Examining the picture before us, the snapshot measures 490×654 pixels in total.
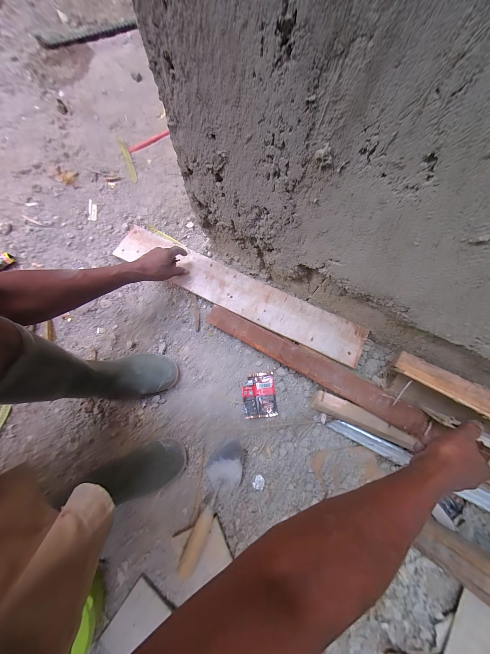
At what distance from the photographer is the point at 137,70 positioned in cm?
74.5

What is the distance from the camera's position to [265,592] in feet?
0.57

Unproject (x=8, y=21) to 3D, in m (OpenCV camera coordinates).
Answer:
(-0.839, -1.086, 0.755)

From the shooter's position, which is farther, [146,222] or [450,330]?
[146,222]

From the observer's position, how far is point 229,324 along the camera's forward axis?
22.66 inches

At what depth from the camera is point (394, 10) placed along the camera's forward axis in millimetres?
142

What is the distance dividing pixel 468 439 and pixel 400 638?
1.673 feet

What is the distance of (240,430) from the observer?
0.56m

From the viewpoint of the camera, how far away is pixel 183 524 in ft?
1.65

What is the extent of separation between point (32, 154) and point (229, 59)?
34.62 inches

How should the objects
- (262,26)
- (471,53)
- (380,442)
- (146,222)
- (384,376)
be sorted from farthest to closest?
(146,222) > (384,376) > (380,442) > (262,26) > (471,53)

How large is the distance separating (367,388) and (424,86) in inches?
18.31

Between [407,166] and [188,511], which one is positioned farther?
[188,511]

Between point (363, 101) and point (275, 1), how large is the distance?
100 millimetres

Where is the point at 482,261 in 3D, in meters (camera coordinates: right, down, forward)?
(0.277, -0.076, 0.248)

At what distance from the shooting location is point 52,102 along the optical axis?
2.444 ft

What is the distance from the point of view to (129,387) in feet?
1.71

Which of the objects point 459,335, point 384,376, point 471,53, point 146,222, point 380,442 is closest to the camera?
point 471,53

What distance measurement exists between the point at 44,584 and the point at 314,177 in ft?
1.50

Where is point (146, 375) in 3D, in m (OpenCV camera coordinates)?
(-0.246, 0.121, 0.531)

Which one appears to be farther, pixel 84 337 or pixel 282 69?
pixel 84 337

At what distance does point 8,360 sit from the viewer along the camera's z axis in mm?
255

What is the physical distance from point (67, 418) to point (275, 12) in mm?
772
